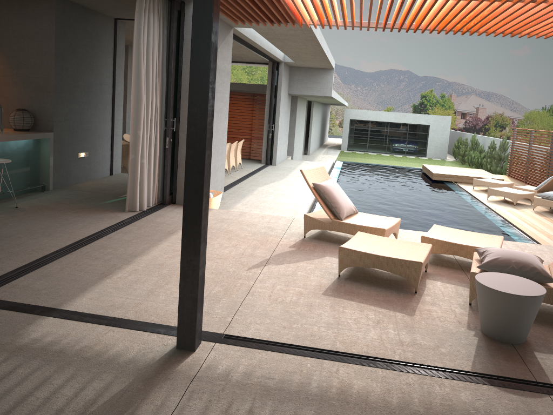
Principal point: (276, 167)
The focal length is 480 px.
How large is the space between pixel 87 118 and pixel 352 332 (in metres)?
6.48

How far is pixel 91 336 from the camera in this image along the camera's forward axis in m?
3.04

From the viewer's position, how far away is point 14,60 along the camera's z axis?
7.34 metres

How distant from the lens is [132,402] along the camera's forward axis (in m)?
2.42

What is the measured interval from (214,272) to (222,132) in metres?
4.71

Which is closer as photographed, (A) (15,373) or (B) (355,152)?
(A) (15,373)

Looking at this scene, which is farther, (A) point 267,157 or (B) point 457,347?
(A) point 267,157

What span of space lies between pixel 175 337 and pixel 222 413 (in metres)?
0.83

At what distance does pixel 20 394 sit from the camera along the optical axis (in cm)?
242

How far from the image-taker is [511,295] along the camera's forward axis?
3.30 metres

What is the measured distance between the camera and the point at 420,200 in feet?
35.6

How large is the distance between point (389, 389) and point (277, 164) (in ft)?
42.2

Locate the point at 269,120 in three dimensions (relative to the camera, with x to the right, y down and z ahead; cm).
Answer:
(-21, -148, 1511)

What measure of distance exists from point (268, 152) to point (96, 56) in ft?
24.9

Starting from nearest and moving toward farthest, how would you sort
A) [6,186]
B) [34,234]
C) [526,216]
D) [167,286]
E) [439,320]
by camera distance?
[439,320] < [167,286] < [34,234] < [6,186] < [526,216]

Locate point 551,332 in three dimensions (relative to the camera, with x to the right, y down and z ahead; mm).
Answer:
(2100, 1262, 3649)

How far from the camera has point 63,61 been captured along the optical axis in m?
7.45

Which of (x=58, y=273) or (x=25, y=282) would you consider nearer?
(x=25, y=282)

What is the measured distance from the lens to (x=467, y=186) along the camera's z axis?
13665 millimetres

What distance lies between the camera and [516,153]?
54.2 feet

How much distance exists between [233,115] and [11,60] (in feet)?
41.9

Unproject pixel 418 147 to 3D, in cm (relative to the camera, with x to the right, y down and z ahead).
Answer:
(926, -128, 3116)

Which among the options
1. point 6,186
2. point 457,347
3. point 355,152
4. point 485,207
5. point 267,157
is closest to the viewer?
point 457,347
